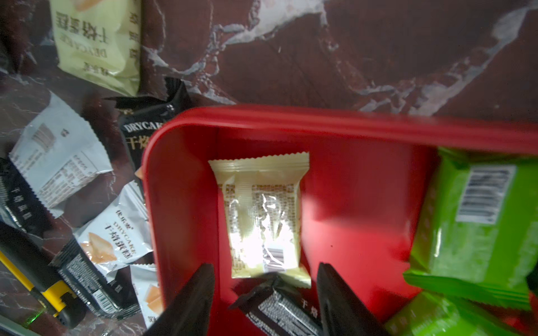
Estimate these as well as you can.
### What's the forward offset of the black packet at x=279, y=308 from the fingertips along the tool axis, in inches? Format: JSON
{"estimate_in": 0.4}

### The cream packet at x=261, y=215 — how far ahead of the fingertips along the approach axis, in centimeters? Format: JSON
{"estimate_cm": 2.3}

